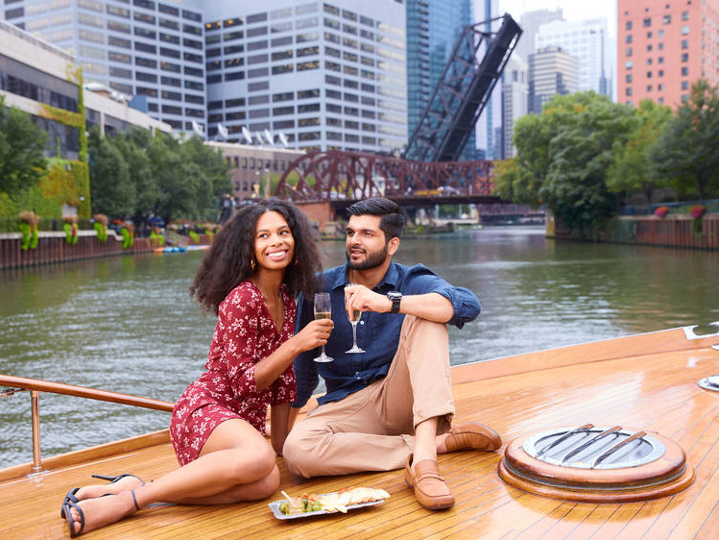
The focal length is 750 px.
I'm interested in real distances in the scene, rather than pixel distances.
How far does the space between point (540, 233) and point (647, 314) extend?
5125cm

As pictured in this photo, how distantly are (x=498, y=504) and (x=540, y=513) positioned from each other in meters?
0.15

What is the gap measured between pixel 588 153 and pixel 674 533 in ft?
116

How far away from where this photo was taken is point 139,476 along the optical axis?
125 inches

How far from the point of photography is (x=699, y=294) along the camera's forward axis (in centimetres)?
1447

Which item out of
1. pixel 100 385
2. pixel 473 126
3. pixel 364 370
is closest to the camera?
pixel 364 370

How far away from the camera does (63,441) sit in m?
6.31

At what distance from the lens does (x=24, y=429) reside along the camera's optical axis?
22.0 feet

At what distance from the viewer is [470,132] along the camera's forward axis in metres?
54.0

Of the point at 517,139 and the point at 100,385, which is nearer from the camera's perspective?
the point at 100,385

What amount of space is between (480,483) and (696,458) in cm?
86

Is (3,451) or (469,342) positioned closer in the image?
(3,451)

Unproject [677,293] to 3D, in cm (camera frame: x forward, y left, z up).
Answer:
(1479, -626, -46)

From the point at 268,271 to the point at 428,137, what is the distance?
5551 centimetres

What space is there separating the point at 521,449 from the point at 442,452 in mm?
387

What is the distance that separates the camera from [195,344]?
34.5 feet

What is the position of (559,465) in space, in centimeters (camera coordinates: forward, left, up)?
(258, -69, -67)

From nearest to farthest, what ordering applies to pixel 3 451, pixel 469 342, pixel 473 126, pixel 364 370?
pixel 364 370, pixel 3 451, pixel 469 342, pixel 473 126

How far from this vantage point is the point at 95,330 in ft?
38.8

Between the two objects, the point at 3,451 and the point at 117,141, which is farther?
the point at 117,141

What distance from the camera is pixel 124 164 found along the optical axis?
37.9m

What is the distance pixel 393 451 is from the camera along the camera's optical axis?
2945 millimetres

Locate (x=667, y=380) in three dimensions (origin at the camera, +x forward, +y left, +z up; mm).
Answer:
(4263, -1750, -624)
